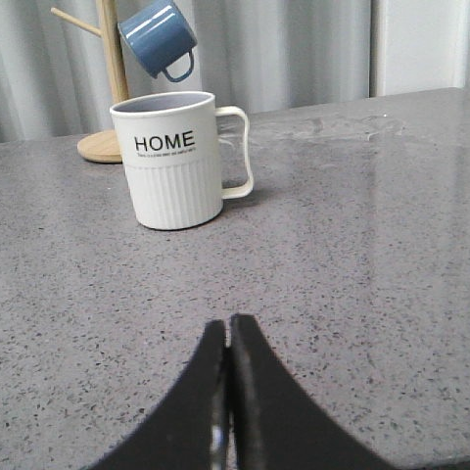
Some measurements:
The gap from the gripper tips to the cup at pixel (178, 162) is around 25.4 cm.
